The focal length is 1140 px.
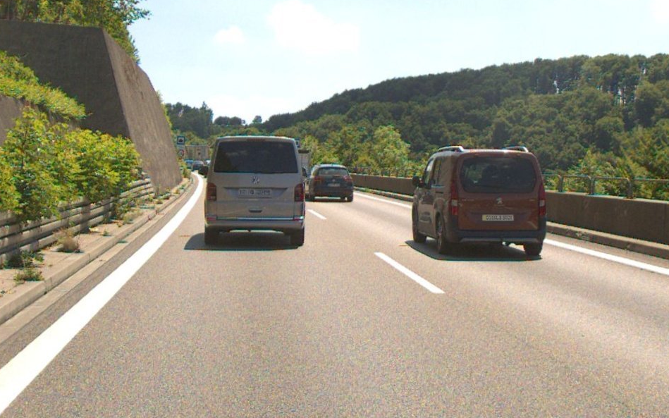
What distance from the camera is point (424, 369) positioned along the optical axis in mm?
8691

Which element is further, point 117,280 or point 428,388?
point 117,280

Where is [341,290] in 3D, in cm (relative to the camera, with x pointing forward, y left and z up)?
(1383, -8, -94)

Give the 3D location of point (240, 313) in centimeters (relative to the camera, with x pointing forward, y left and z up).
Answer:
(1166, 97, -102)

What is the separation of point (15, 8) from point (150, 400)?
41.9 metres

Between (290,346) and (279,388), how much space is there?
5.95 feet

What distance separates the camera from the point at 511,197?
62.3 ft

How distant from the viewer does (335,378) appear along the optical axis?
324 inches

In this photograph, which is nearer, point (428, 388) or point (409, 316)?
point (428, 388)

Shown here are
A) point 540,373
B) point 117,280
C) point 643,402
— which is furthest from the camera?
point 117,280

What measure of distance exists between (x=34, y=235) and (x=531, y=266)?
755cm

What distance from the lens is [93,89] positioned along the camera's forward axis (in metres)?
38.9

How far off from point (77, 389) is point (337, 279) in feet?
25.3

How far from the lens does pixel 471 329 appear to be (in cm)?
1079

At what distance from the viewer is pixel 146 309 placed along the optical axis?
38.9 ft

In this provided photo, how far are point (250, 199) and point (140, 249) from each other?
2.07 metres

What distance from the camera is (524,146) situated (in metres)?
20.1

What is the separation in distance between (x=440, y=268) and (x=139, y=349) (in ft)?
27.5

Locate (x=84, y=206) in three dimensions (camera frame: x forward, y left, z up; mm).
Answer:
(21556, 4765, 45)

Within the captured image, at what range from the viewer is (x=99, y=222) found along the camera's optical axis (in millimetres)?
23990

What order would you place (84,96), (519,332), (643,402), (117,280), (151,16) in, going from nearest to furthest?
(643,402) < (519,332) < (117,280) < (84,96) < (151,16)

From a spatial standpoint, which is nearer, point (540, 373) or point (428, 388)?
point (428, 388)

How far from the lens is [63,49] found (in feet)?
127
